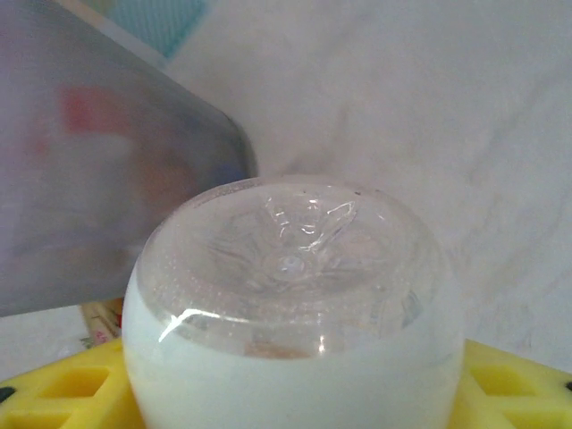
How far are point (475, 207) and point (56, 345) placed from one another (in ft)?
1.92

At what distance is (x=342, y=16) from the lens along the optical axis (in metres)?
0.34

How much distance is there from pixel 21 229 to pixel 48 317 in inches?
18.17

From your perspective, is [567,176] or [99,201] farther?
[567,176]

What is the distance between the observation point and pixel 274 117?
1.195 ft

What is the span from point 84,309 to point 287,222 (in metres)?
0.38

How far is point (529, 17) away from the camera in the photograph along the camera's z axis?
0.26m

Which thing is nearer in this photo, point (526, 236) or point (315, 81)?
point (526, 236)

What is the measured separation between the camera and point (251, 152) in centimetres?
37.0

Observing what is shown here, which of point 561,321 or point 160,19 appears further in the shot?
point 160,19

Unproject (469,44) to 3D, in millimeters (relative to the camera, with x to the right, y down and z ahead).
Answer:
(149, -136, 276)

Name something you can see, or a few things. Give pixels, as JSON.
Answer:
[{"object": "clear bottle", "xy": [291, 295]}]

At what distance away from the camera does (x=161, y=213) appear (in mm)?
259

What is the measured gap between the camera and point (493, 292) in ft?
0.82

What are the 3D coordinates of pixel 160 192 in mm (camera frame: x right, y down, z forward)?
(-88, -17, 253)

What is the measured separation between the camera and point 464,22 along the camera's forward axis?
0.28m

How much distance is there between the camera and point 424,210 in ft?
0.92

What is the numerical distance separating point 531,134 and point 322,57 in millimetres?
194
